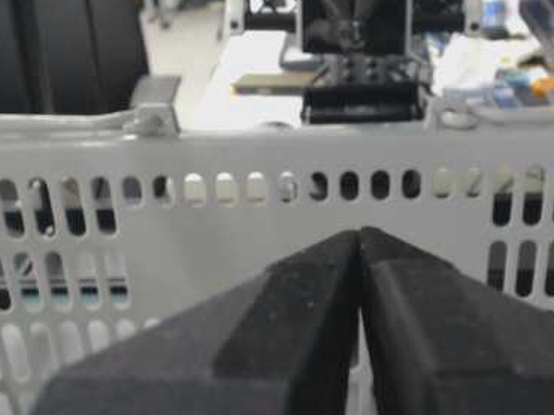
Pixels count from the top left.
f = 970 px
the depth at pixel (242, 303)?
11.2 centimetres
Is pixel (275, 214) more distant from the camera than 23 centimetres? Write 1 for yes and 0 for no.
1
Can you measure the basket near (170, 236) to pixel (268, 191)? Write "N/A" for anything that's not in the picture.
4.6 centimetres
